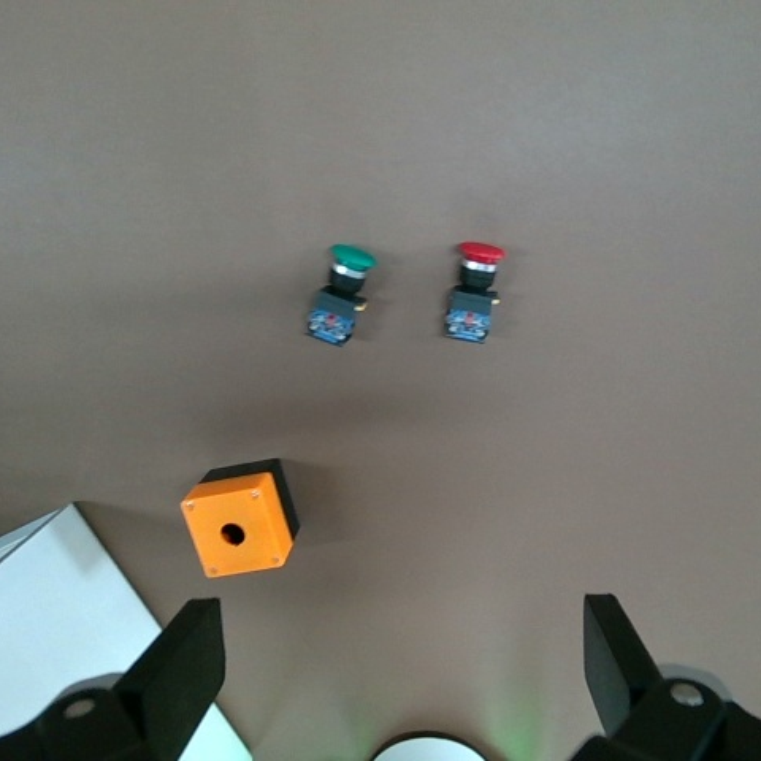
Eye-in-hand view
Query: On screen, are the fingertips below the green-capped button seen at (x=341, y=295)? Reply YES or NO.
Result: YES.
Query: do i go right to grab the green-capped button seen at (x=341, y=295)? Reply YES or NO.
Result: NO.
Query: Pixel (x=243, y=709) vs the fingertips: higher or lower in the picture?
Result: Lower.
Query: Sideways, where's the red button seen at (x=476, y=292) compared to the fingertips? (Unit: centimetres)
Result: 4.1 centimetres to the right.
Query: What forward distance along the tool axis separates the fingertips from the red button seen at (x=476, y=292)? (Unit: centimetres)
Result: Approximately 36.2 centimetres.
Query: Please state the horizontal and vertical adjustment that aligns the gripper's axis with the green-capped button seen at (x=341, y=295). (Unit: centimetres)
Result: 7.2 centimetres to the left; 9.1 centimetres up.
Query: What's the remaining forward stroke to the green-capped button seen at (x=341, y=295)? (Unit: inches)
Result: Approximately 14.3 inches.
